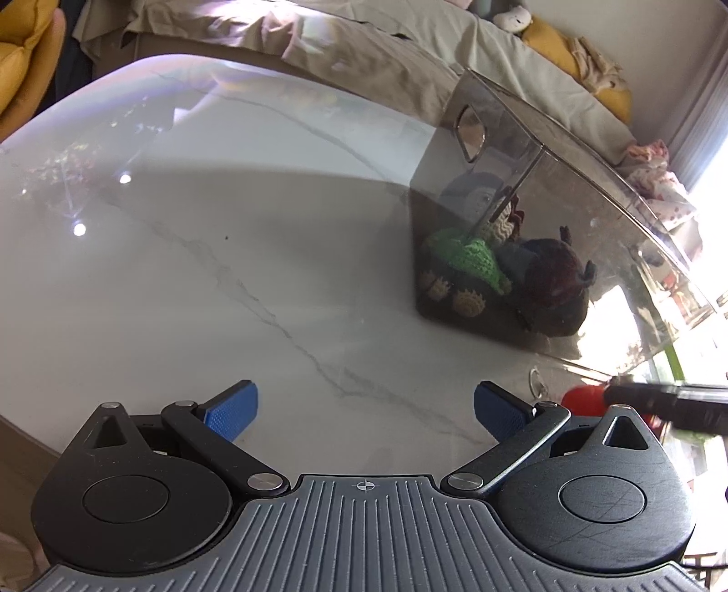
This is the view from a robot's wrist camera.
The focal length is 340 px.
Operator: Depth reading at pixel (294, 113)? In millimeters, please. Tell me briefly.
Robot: 387 millimeters, roughly.
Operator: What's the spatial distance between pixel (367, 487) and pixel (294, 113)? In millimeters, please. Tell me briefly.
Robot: ~441 millimeters
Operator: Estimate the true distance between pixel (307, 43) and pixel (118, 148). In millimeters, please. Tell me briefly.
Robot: It comes to 753 millimeters.
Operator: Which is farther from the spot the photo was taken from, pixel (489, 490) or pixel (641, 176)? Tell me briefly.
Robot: The farther one is pixel (641, 176).
